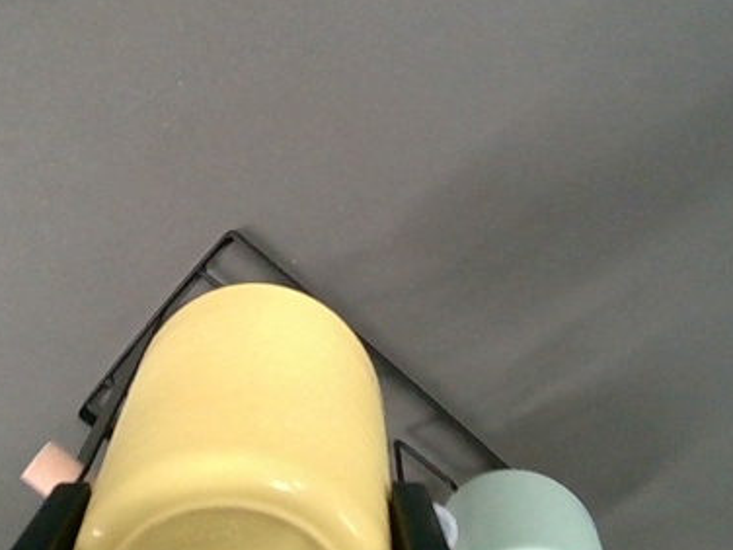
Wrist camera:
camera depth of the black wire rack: 419 mm.
